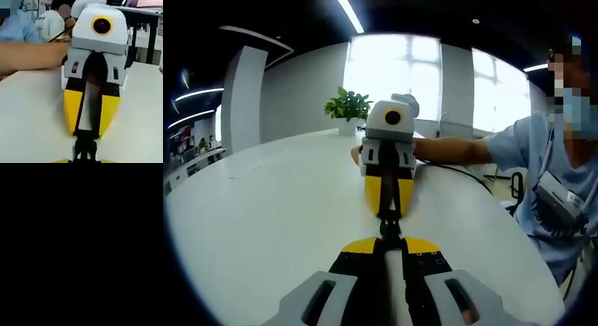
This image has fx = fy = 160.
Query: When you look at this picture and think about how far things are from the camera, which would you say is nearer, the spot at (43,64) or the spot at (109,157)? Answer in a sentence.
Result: The spot at (109,157) sits closer.
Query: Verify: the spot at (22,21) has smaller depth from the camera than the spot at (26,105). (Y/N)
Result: N
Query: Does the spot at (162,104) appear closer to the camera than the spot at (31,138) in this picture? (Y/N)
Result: N
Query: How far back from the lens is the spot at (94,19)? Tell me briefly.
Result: Approximately 0.189 m.
